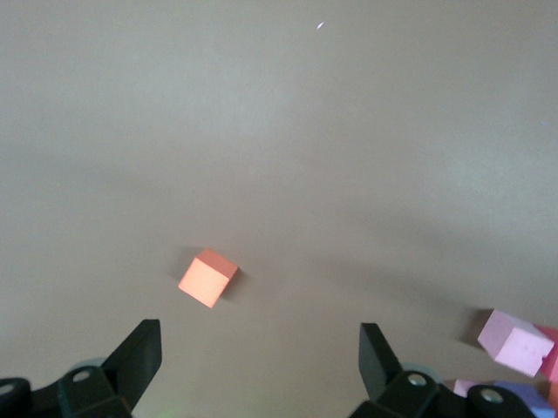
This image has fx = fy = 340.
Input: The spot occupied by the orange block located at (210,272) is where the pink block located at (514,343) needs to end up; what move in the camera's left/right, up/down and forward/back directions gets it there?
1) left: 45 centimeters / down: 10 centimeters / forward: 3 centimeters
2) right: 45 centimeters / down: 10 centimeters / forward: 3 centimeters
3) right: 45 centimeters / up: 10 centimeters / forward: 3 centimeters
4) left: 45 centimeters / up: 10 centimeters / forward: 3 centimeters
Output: 4
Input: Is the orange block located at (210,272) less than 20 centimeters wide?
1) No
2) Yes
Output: 2
